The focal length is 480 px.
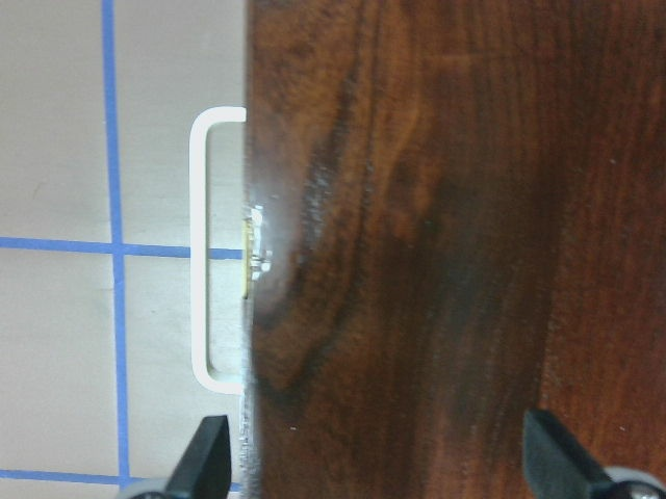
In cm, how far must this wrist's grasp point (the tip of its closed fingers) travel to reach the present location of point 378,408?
8.9

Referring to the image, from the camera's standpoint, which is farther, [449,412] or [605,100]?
[449,412]

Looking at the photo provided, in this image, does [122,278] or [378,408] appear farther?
[122,278]

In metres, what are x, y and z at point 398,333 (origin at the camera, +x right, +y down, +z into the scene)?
(0.031, 0.040, 0.239)

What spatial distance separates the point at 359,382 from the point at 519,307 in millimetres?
87

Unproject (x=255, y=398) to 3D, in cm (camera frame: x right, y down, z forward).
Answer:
(-4.1, 7.5, 24.5)

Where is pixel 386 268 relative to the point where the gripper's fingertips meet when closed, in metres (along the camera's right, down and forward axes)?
(0.012, -0.049, 0.072)

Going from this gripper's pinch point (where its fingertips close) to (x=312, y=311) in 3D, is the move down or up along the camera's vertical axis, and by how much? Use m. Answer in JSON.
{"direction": "up", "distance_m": 0.028}

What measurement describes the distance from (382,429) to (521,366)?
3.05 inches

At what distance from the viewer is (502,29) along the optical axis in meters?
0.21

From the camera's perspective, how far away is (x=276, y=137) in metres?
0.22

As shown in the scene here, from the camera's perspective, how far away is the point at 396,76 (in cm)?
21.6

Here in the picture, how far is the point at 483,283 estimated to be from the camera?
0.767ft

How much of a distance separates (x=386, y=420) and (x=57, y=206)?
36.1 centimetres

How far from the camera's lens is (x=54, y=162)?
43.1cm

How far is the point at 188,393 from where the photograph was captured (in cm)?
47.1

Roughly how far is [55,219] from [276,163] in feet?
1.03

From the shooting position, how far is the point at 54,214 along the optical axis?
43.9cm

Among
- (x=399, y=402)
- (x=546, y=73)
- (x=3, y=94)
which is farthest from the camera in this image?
(x=3, y=94)

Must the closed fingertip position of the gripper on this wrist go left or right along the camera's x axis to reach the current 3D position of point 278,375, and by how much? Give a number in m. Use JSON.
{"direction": "left", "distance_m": 0.041}

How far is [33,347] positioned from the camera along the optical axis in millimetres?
462

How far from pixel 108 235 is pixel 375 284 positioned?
1.018 ft

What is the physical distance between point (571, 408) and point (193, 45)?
0.39 meters

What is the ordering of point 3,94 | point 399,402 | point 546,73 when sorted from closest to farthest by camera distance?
point 546,73 < point 399,402 < point 3,94

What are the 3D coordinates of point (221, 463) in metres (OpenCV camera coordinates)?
(-0.032, 0.059, 0.135)

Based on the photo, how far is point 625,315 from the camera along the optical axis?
0.777 feet

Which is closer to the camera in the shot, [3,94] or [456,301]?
[456,301]
